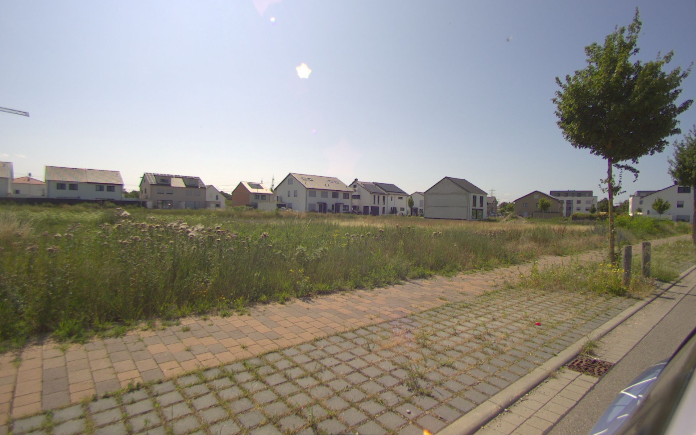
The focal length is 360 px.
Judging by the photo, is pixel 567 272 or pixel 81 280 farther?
pixel 567 272

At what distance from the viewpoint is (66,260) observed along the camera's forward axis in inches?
175

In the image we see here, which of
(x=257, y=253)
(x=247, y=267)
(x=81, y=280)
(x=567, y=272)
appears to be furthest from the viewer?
(x=567, y=272)

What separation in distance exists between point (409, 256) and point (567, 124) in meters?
5.09

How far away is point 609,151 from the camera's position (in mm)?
8455

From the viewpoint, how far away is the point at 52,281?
4132 millimetres

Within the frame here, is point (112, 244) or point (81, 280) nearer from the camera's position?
point (81, 280)

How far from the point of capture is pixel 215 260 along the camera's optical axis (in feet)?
18.1

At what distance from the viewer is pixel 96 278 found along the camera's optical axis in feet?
14.3

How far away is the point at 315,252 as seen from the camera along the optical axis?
6.92 meters

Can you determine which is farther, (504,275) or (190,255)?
(504,275)

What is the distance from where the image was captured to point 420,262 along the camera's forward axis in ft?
27.1

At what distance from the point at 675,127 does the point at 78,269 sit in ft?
36.0

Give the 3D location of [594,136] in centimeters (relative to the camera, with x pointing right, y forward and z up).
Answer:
(602, 864, 177)

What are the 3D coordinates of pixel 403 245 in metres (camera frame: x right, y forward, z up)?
(1.50, 8.96, -0.76)

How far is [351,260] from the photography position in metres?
7.06

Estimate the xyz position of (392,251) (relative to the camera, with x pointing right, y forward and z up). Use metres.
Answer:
(1.15, 8.39, -0.85)

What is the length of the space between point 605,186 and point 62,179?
98.3 meters

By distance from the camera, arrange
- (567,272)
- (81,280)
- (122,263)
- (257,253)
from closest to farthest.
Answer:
(81,280), (122,263), (257,253), (567,272)

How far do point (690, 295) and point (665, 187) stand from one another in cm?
9107

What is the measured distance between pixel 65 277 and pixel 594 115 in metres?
10.7

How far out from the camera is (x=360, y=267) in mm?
7027

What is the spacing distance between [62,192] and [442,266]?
9586 cm
